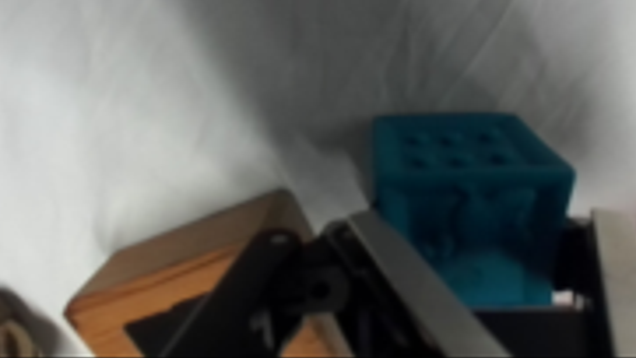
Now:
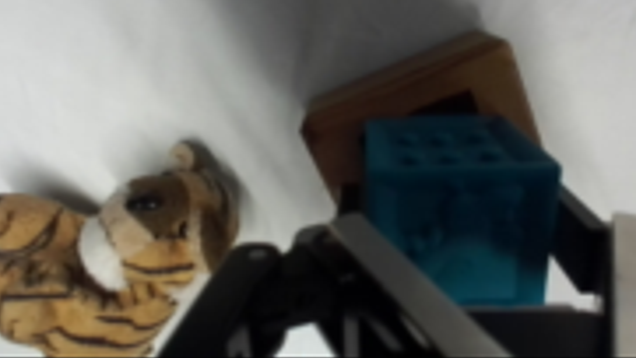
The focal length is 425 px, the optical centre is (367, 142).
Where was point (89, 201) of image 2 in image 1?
out of view
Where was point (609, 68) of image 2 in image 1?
hidden
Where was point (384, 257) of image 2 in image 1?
on the gripper
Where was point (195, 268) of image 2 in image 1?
out of view
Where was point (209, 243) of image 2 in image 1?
out of view
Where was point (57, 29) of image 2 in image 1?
out of view
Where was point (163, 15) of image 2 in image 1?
out of view
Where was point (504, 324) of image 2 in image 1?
on the gripper
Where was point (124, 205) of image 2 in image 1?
out of view
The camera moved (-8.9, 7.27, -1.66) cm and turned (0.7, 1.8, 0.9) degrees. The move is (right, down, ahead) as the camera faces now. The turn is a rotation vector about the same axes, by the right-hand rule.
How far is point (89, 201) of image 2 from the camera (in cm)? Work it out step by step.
Same point in image 1: out of view, so can't triangulate
Depth by eye ≈ 21.5 cm
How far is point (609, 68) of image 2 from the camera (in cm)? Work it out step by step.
Same point in image 1: hidden, so can't triangulate
Depth by eye ≈ 19.7 cm
